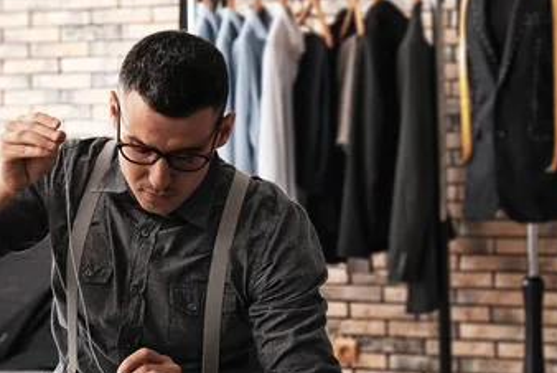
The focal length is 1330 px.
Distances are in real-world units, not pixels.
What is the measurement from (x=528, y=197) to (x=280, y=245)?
7.02ft

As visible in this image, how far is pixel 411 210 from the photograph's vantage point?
15.1 feet

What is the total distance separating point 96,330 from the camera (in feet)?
7.52

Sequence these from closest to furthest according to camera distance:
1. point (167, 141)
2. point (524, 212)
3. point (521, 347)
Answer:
1. point (167, 141)
2. point (524, 212)
3. point (521, 347)

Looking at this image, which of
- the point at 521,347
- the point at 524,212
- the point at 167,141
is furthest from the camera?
the point at 521,347

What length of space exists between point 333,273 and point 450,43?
1014 millimetres

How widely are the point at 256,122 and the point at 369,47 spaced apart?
1.56 feet

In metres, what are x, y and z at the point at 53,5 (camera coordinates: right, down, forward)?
(-0.95, -0.76, 5.60)

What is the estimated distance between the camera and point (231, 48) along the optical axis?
188 inches

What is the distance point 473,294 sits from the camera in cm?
517

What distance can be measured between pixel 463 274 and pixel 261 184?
9.57ft

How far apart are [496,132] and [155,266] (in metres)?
2.26

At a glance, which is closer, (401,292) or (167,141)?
(167,141)

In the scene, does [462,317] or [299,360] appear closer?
[299,360]

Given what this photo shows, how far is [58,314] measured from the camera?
7.84ft

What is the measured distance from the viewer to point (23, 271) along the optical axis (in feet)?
14.7

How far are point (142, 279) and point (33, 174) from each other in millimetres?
296

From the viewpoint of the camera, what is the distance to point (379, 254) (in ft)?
17.4

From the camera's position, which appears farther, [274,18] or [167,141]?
[274,18]

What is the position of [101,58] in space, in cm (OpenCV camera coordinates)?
(-74, -53, 555)

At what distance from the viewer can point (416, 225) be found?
4599 mm

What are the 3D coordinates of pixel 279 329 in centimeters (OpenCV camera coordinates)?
(0, 24, 221)

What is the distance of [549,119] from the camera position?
427cm
